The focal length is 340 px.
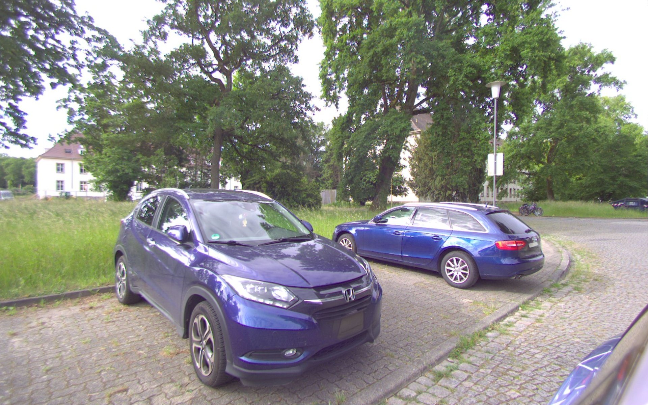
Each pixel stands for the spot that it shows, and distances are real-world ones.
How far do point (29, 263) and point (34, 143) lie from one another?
22.7 metres

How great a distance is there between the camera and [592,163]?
45573 mm

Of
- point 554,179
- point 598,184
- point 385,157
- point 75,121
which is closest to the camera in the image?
point 385,157

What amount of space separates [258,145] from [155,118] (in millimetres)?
9189

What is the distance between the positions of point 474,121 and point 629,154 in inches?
2182

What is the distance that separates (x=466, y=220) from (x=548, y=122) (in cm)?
4946

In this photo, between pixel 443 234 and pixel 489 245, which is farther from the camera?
pixel 443 234

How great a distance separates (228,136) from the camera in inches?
1056

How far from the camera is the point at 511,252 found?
541cm

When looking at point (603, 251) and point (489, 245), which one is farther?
point (603, 251)

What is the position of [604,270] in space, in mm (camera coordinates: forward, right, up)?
(7405, 6296, -1522)

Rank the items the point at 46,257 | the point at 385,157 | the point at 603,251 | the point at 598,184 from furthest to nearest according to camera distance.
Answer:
1. the point at 598,184
2. the point at 385,157
3. the point at 603,251
4. the point at 46,257

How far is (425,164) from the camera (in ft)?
135

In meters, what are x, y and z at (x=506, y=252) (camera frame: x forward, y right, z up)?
(5.41, 3.02, -0.83)

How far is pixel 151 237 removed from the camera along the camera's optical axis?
386 cm

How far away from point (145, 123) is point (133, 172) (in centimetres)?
2502

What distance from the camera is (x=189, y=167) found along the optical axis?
1739 inches

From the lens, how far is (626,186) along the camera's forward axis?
5281 cm

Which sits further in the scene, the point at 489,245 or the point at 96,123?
the point at 96,123

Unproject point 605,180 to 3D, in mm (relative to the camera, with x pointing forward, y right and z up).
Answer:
(56619, 48320, 3027)

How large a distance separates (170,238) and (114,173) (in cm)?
4402

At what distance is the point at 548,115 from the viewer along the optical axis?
46.2 m

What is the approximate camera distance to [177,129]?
21603 mm
